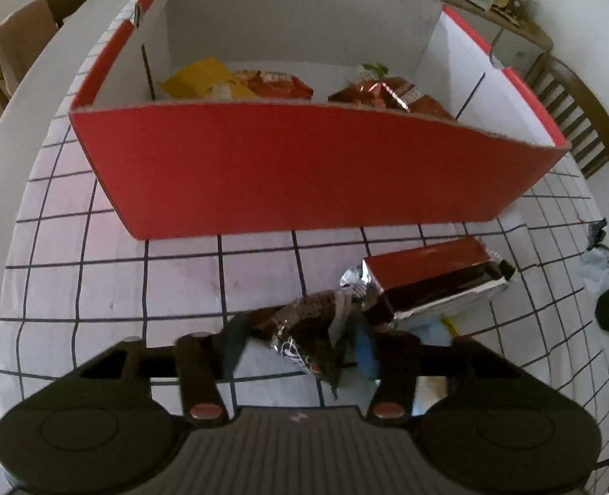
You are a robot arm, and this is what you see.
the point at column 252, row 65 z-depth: 26.9 cm
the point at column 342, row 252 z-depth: 19.9 cm
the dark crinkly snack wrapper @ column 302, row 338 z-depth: 13.7 cm
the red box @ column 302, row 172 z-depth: 13.7 cm
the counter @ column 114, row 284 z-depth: 16.2 cm
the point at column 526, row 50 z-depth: 68.9 cm
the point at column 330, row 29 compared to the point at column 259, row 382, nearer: the point at column 259, row 382
